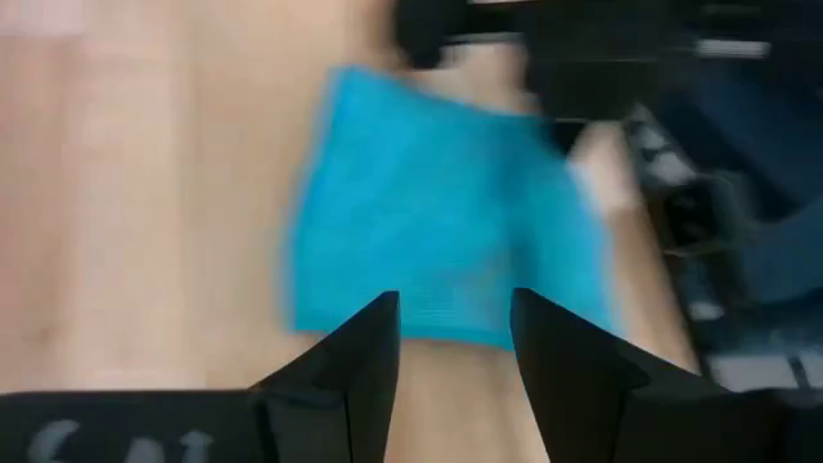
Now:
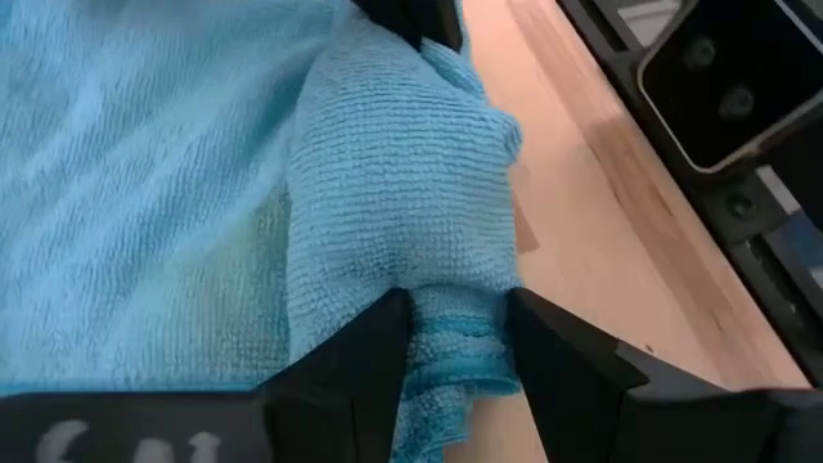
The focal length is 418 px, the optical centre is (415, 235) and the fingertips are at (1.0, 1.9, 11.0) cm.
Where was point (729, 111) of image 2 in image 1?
[688, 229]
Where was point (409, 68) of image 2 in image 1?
[568, 191]
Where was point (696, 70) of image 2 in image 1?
[680, 207]
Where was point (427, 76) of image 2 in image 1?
[574, 195]
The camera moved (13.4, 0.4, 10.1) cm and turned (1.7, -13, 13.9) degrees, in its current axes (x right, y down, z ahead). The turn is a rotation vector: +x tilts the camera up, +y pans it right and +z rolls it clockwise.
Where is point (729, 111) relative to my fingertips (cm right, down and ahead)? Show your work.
Same point in image 1: (688, 229)
Lens distortion: small
Corrected for the turn = (688, 229) rotated by (-1.7, 13, -13.9) degrees = (837, 150)
Parallax in x = 837 - 729 = 108 px
Pixels from centre = 837 - 415 = 422 px
Depth = (focal length * move right - pixels from centre * move ahead) / parallax = (418 * 13.4 - 422 * 10.1) / 108 = (5601.2 - 4262.2) / 108 = 1339 / 108 = 12.4 cm
Right of the camera ~ 9.5 cm
Down from the camera ~ -3.8 cm
Offset = (right, down, depth) - fingertips = (9.5, -3.8, 12.4) - (1.0, 1.9, 11.0) = (8.5, -5.7, 1.4) cm
Between the fingers? no
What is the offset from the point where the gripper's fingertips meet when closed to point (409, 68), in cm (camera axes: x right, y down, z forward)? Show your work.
Same point in image 1: (568, 191)
Lens distortion: small
Corrected for the turn = (568, 191) rotated by (-1.7, 13, -13.9) degrees = (669, 147)
Parallax in x = 669 - 409 = 260 px
Pixels from centre = 669 - 415 = 254 px
Depth = (focal length * move right - pixels from centre * move ahead) / parallax = (418 * 13.4 - 254 * 10.1) / 260 = (5601.2 - 2565.4) / 260 = 3035.8 / 260 = 11.7 cm
Right of the camera = (x - centre x) * depth / focal length = (409 - 415) * 11.7 / 418 = -0.2 cm
Down from the camera = (y - centre y) * depth / focal length = (68 - 235) * 11.7 / 418 = -4.7 cm
Offset = (right, down, depth) - fingertips = (-0.2, -4.7, 11.7) - (1.0, 1.9, 11.0) = (-1.2, -6.6, 0.7) cm
Between the fingers? no
